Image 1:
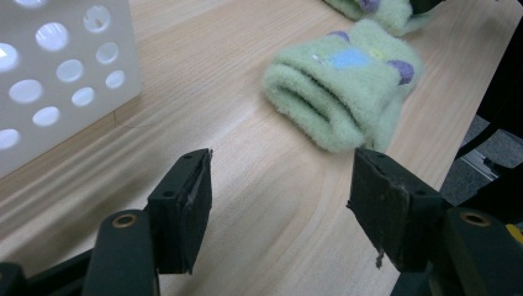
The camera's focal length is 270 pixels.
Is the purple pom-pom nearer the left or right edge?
Right
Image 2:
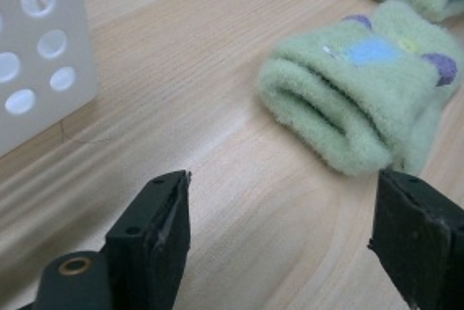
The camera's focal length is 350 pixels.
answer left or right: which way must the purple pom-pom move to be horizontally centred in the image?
Left
